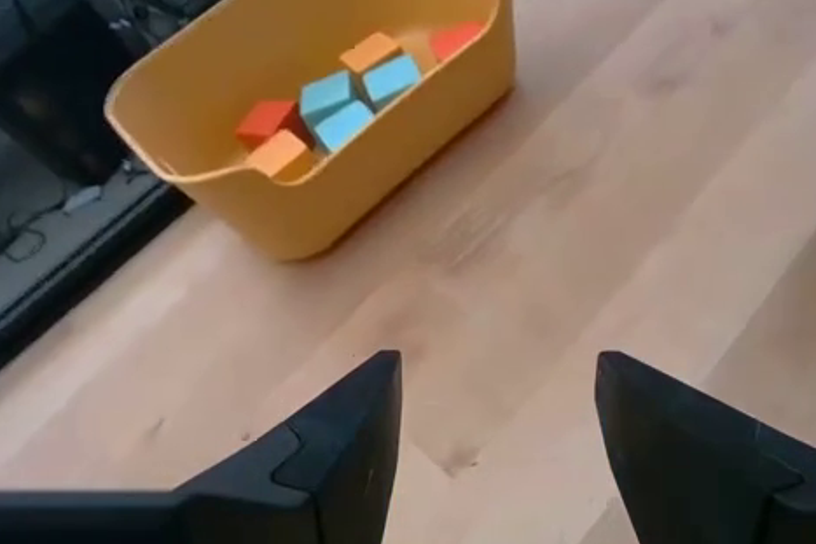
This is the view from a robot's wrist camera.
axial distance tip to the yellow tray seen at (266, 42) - 27.5 cm
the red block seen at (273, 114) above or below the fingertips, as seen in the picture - above
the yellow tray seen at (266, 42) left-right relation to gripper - left
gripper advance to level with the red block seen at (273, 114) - 24.5 cm
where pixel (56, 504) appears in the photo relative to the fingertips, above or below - below
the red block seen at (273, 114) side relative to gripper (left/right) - left
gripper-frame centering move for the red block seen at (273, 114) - left 11.0 cm / up 3.7 cm
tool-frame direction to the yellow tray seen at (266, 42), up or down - up
